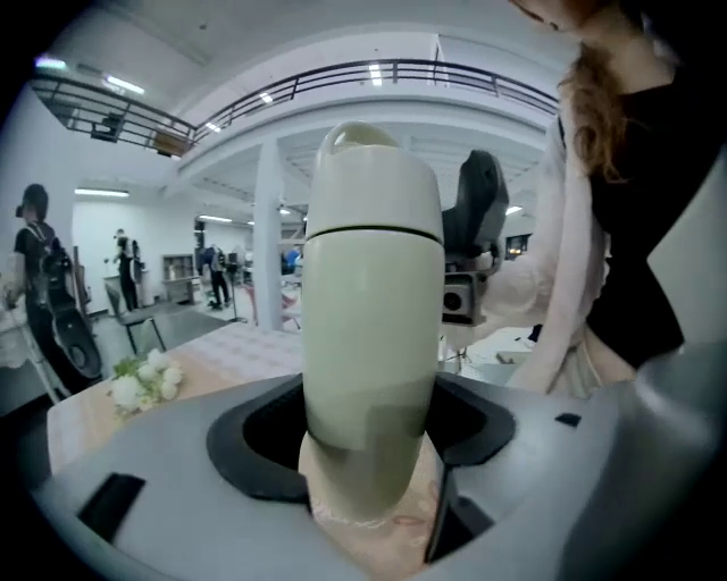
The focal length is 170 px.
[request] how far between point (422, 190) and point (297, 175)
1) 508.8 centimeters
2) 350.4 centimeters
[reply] 2
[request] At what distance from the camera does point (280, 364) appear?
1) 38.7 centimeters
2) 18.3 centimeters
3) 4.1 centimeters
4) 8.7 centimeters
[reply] 1
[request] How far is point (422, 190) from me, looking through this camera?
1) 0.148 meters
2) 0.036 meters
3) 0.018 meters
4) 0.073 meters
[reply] 4
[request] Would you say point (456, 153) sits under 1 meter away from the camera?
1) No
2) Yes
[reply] 1
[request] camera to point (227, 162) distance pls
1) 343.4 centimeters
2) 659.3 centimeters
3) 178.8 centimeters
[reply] 3
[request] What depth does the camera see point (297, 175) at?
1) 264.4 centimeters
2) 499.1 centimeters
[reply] 1
